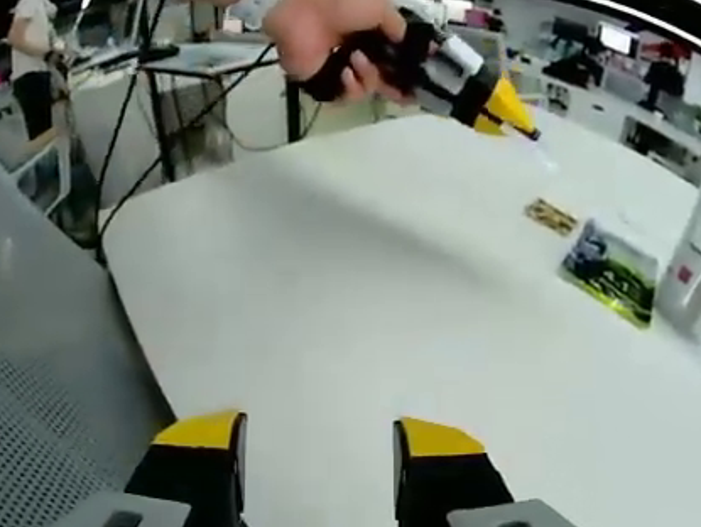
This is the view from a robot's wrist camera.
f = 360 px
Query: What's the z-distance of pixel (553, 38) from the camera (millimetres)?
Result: 3892
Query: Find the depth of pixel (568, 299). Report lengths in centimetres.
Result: 28.1
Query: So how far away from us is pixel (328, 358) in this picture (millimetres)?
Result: 226
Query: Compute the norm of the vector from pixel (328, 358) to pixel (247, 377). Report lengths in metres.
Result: 0.054
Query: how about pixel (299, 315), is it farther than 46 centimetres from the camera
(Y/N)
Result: N.
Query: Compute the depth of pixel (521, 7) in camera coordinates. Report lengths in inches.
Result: 155.5
